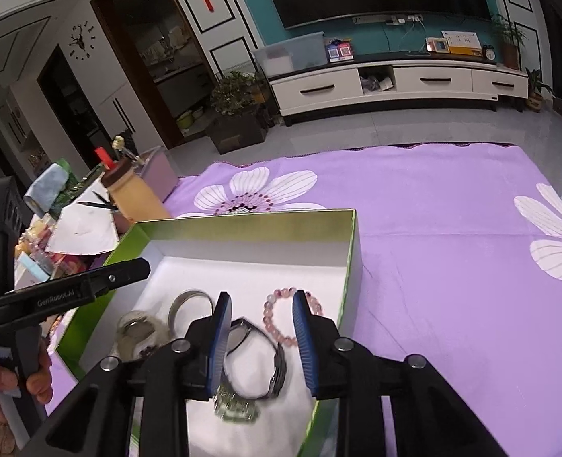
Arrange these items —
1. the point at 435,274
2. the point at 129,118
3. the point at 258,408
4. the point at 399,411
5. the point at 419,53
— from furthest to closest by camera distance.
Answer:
1. the point at 129,118
2. the point at 419,53
3. the point at 435,274
4. the point at 258,408
5. the point at 399,411

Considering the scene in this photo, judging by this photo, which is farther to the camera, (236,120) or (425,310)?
(236,120)

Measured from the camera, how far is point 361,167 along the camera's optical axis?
0.34 metres

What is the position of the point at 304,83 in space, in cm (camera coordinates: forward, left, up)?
(144.3, -17.1, 96.4)

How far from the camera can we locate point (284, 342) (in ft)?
0.64

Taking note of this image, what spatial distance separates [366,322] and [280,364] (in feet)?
0.26

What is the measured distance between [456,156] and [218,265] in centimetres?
37.7

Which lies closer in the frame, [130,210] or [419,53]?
[130,210]

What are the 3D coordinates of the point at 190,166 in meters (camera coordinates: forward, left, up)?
(1.849, 0.720, 0.504)

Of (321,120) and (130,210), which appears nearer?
(130,210)

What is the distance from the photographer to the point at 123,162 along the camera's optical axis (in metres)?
0.32

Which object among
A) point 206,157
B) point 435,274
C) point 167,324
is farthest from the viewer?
point 206,157

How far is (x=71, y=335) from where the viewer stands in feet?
0.61

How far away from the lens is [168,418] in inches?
1.74

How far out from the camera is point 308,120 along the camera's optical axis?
1.68m

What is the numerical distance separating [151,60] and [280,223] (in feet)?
14.07

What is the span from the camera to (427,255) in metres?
0.21

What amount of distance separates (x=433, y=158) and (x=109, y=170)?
49.6 cm

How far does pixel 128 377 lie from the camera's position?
5.9cm

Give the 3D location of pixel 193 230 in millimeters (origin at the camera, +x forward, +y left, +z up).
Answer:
(257, 94, -2)

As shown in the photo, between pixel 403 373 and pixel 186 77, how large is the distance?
148.05 inches

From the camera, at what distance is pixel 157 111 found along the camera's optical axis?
87.70 inches

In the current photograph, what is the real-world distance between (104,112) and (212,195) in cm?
290.9
